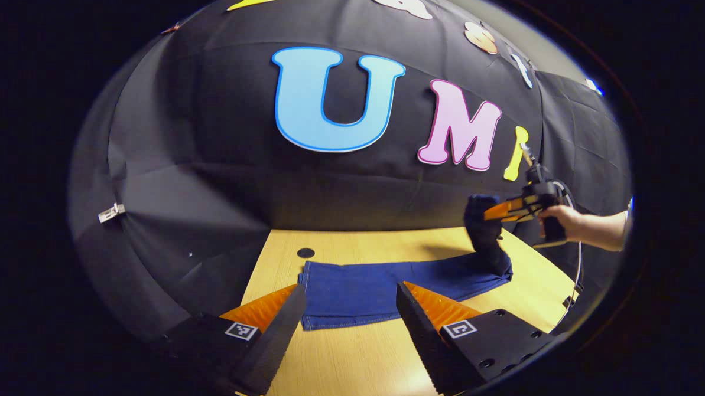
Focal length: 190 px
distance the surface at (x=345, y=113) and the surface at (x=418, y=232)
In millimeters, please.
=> around 522 millimeters
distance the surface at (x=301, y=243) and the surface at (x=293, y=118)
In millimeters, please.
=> around 395 millimeters
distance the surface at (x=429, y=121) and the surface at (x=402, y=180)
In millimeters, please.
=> around 201 millimeters
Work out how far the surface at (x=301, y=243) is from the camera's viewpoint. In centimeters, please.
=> around 54.1 centimeters
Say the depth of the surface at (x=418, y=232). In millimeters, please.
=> around 657 millimeters
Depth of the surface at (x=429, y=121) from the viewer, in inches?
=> around 16.6 inches
